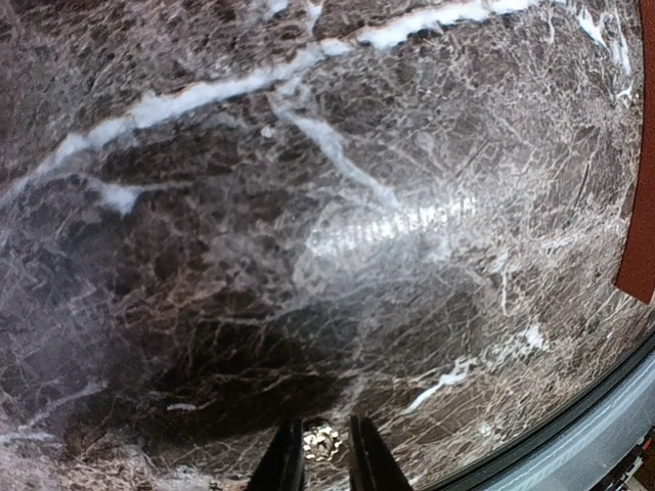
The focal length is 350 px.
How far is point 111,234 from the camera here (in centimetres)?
6.7

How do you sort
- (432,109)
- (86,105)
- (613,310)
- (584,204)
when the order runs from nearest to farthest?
1. (86,105)
2. (432,109)
3. (584,204)
4. (613,310)

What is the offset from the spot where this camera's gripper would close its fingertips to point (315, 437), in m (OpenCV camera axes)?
(-0.004, 0.008, 0.011)

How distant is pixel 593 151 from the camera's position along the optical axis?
0.098 m

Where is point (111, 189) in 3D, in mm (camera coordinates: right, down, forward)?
(-43, -12, 64)

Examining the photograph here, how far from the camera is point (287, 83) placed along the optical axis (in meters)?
0.066

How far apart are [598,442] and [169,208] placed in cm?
42.3

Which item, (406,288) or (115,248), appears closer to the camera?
(115,248)

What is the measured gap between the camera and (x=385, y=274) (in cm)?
9.0

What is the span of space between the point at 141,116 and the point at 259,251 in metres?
0.039

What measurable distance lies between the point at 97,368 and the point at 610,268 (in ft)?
0.678

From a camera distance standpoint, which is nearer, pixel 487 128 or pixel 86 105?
pixel 86 105

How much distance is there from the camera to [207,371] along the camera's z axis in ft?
0.282

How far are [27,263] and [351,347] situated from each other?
0.288 feet

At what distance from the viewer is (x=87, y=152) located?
5.9 cm

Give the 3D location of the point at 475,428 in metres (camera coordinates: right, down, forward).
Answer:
(0.073, 0.084, 0.137)

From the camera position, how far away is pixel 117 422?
8.4cm

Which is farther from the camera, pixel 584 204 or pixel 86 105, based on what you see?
pixel 584 204

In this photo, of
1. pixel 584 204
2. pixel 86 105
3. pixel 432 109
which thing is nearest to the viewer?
pixel 86 105

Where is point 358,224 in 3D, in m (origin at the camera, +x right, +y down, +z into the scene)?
(0.009, -0.005, 0.082)

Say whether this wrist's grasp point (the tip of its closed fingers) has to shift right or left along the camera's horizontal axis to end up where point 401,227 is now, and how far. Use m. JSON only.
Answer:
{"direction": "right", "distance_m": 0.018}

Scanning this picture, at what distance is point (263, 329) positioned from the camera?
0.086m

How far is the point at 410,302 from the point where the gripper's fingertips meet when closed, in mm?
45

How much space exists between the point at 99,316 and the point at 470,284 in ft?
0.338

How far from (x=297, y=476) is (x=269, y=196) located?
6.1cm

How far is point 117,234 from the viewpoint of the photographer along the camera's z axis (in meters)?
0.067

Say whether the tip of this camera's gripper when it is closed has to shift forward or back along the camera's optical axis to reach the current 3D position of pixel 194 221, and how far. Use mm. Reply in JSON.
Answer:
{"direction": "back", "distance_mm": 21}
